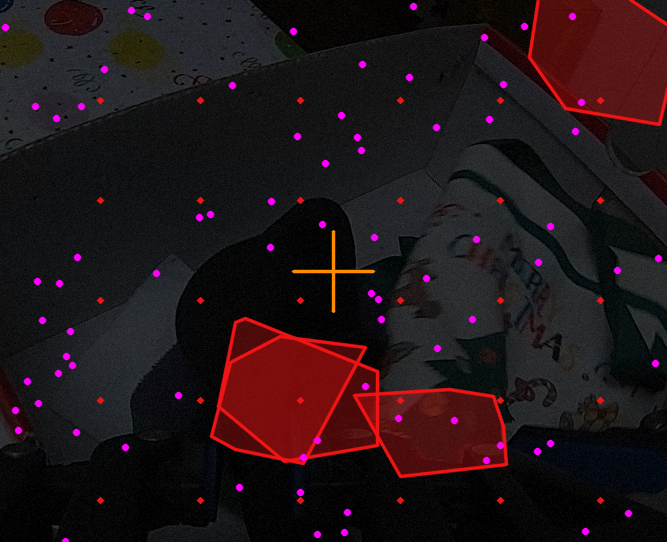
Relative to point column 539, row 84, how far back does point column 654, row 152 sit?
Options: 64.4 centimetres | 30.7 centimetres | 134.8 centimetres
134.8 centimetres
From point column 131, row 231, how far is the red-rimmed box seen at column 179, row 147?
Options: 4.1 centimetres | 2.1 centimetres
4.1 centimetres
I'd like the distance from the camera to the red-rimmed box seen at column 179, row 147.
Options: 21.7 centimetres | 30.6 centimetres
21.7 centimetres
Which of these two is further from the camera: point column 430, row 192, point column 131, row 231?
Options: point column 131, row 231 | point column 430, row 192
point column 430, row 192
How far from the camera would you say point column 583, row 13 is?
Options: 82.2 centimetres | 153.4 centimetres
153.4 centimetres
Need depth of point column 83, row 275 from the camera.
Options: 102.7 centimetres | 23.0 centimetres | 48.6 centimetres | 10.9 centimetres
23.0 centimetres
